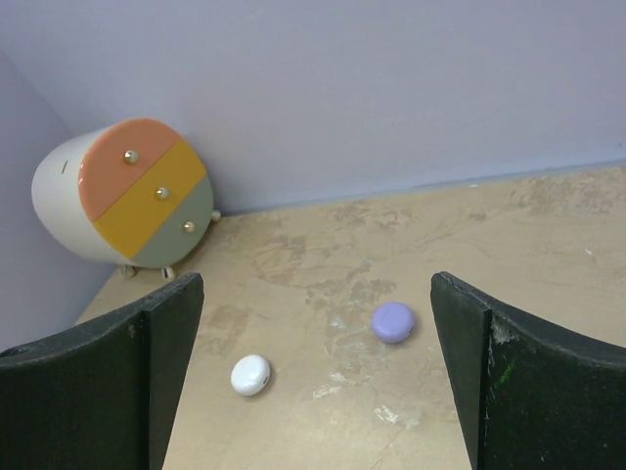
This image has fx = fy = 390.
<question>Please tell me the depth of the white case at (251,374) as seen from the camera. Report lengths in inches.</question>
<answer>18.0 in</answer>
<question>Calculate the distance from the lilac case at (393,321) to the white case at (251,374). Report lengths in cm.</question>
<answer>17.9 cm</answer>
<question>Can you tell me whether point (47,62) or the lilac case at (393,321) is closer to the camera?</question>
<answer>the lilac case at (393,321)</answer>
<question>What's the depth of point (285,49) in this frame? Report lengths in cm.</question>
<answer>53.4 cm</answer>
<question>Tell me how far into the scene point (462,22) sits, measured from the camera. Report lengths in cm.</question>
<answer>45.3 cm</answer>
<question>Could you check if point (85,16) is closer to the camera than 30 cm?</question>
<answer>no</answer>
